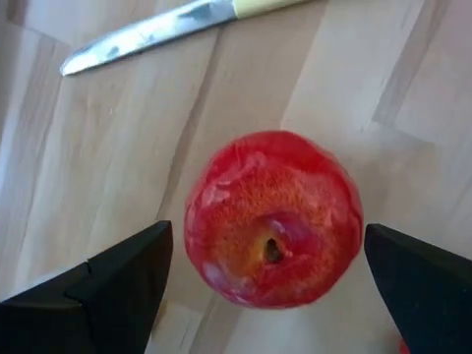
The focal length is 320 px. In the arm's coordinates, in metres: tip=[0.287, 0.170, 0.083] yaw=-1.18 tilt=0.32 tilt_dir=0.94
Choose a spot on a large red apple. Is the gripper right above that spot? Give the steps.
Large red apple: pixel (273, 227)
Spot straight below the gripper: (271, 230)
Error right in the picture ~ 0.001 m
Error up in the picture ~ 0.002 m
Picture right, in the arm's axes = (cos(yaw), sin(yaw)) = (cos(-1.18), sin(-1.18)) = (0.381, -0.925)
Picture up, in the arm's axes = (-sin(yaw), cos(yaw)) = (0.925, 0.381)
Move = error right * picture right + error up * picture up = 0.001 * (0.381, -0.925) + 0.002 * (0.925, 0.381) = (0.002, 0.000) m
New position = tip + move = (0.287, 0.170) + (0.002, 0.000) = (0.289, 0.170) m
Length of the move = sqrt(0.002**2 + 0.000**2) = 0.002 m
Lined up (within 0.02 m)? 0.002 < 0.02, so yes
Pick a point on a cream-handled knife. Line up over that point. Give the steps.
Cream-handled knife: pixel (206, 16)
Spot straight below the gripper: (271, 230)
Error right in the picture ~ -0.039 m
Error up in the picture ~ 0.102 m
Picture right, in the arm's axes = (cos(yaw), sin(yaw)) = (cos(-1.18), sin(-1.18)) = (0.381, -0.925)
Picture up, in the arm's axes = (-sin(yaw), cos(yaw)) = (0.925, 0.381)
Move = error right * picture right + error up * picture up = -0.039 * (0.381, -0.925) + 0.102 * (0.925, 0.381) = (0.079, 0.075) m
New position = tip + move = (0.287, 0.170) + (0.079, 0.075) = (0.366, 0.245) m
Length of the move = sqrt(0.079**2 + 0.075**2) = 0.109 m
Lined up before the move (within 0.02 m)? 0.109 >= 0.02, so no
